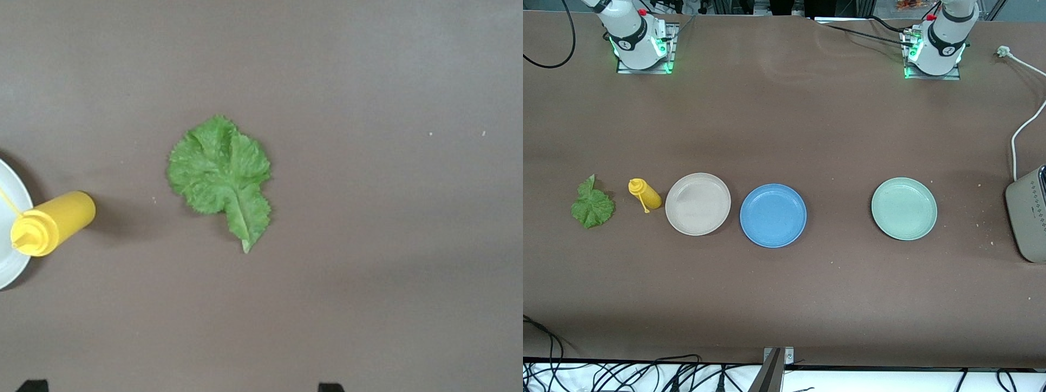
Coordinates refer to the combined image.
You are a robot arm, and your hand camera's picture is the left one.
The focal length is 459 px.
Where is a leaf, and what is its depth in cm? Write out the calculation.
Pixel: (221, 173)
Edge pixels: (181, 139), (271, 212)
Apparent size = sqrt((271 - 181)^2 + (212 - 139)^2) = 116 px
Real size: about 14.3 cm
Depth = focal length * real size / apparent size = 459 * 14.3 / 116 = 56.6 cm
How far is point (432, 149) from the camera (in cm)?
56.3
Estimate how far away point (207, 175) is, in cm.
56.2
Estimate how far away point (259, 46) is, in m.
0.54
